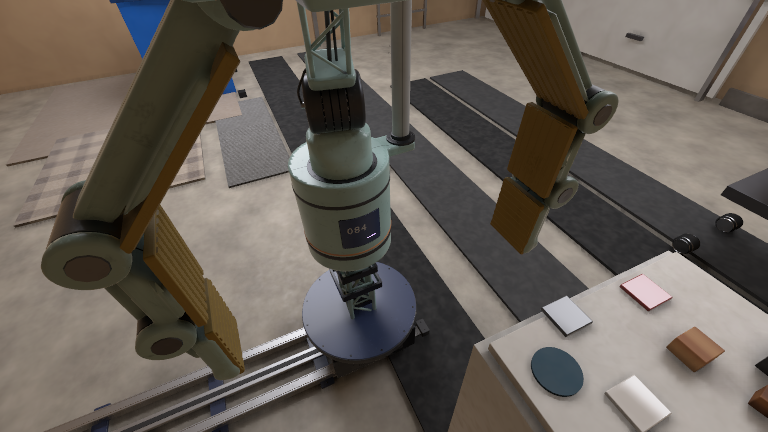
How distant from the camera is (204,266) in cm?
201.6

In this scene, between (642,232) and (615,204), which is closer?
(642,232)

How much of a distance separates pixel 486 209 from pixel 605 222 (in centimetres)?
71.6

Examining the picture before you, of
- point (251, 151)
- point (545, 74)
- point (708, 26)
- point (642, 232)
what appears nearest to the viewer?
point (545, 74)

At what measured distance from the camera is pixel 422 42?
497.6 cm

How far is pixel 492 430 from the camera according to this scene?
76.5 centimetres

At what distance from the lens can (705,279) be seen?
2.594ft

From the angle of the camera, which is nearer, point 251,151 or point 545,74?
point 545,74

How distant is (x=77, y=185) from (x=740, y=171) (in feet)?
11.928

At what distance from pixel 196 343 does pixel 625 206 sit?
8.757 feet

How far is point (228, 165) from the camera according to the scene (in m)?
2.748

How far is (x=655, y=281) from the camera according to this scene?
2.595 ft

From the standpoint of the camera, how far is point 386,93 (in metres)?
3.719

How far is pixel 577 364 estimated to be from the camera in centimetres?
65.1

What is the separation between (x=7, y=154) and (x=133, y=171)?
172.21 inches

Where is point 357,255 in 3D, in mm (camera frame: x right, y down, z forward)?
(-82, 122, 1070)

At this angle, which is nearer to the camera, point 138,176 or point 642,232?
point 138,176

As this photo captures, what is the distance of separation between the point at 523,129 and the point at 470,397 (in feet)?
2.652

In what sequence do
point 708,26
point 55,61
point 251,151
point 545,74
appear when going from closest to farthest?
point 545,74 < point 251,151 < point 708,26 < point 55,61

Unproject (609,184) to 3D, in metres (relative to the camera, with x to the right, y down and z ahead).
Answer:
(1.575, -0.220, 2.416)

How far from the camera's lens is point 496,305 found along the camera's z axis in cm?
176.7

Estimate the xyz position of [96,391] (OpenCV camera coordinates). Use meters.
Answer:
(-1.256, 0.767, 1.512)

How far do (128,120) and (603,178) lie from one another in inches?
113.92
